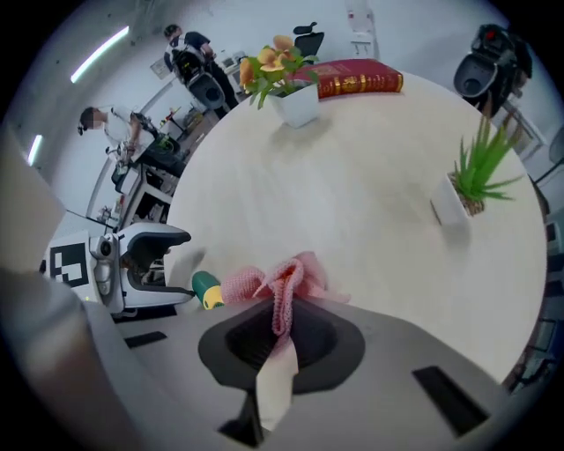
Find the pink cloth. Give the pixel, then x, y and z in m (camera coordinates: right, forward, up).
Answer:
(284, 284), at (0.000, 0.100, -0.044)

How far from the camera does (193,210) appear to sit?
10.15 inches

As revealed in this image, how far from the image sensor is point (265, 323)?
8.0 centimetres

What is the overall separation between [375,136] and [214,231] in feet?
1.01

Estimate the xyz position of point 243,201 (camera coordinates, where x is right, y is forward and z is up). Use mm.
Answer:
(-65, 207, 44)

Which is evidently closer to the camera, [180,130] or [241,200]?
[241,200]

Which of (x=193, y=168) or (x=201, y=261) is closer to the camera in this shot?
(x=201, y=261)

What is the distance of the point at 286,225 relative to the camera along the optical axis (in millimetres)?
168

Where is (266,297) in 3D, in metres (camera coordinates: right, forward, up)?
(-0.014, 0.097, -0.054)

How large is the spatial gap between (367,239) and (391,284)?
54 mm

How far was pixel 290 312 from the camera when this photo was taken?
9.1 cm

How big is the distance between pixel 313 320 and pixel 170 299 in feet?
0.56

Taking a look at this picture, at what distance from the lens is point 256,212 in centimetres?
19.1

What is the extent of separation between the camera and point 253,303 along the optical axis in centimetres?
8.7

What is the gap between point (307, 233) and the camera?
0.512ft

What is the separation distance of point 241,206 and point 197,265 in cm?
13.2

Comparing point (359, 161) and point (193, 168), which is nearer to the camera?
point (359, 161)

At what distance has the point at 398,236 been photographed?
11.9 cm
